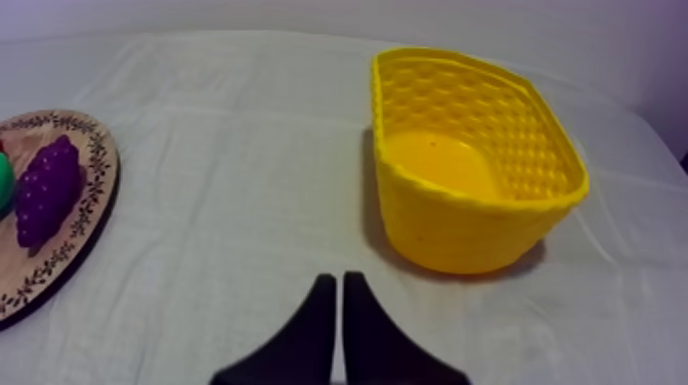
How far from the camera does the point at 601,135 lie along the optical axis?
0.557 m

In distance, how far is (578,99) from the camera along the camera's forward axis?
63.1 centimetres

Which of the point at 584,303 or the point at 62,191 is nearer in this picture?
the point at 62,191

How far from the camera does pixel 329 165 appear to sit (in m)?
0.391

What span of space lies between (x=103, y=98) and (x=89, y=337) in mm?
316

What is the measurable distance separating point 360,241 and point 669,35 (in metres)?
0.767

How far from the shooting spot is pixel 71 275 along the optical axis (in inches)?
10.04

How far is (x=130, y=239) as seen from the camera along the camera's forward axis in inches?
11.47

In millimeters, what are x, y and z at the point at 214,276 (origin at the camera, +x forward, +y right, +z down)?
(286, -108, 63)

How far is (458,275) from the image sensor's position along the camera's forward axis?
32.4cm

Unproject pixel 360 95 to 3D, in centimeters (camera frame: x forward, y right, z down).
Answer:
(49.1, 0.6, -12.4)

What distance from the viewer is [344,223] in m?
0.344

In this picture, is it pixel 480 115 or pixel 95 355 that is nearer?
pixel 95 355

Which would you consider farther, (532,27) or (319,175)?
(532,27)

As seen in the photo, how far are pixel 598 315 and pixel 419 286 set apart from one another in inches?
7.26

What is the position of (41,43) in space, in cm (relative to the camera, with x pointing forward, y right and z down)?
(51.5, -56.7, -27.2)

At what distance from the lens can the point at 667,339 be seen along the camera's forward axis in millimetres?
302

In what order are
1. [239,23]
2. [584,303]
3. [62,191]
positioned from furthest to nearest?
[239,23], [584,303], [62,191]

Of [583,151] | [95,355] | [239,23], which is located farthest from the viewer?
[239,23]

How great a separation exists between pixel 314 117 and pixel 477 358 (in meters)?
0.305

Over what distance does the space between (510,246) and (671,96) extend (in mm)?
743

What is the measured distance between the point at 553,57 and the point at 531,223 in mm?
520

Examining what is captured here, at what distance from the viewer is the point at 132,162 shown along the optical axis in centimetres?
35.1
